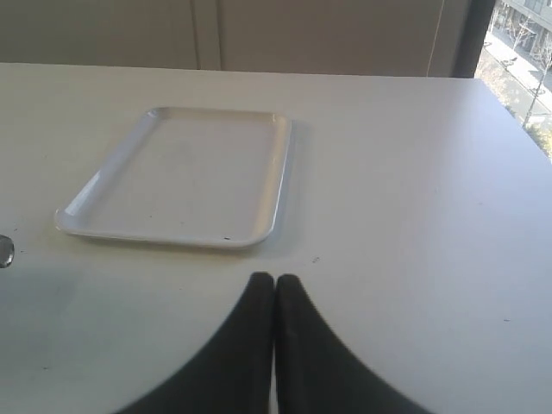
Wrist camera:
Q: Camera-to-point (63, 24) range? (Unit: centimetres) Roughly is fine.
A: 78
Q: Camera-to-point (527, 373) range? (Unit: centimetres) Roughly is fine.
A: 26
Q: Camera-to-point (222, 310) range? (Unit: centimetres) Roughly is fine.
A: 30
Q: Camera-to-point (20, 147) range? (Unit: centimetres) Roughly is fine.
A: 51
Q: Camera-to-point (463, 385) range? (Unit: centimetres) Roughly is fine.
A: 25
